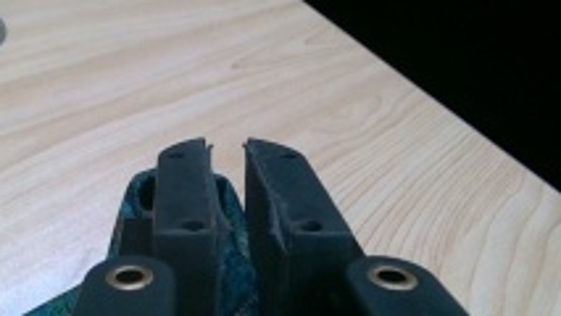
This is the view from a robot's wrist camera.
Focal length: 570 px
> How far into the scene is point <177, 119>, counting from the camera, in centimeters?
29.3cm
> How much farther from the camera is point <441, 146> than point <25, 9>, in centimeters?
7.0cm
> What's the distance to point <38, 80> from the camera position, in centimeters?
27.2cm
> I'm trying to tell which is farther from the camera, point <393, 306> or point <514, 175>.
point <514, 175>
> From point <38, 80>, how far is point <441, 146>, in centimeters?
24.3cm
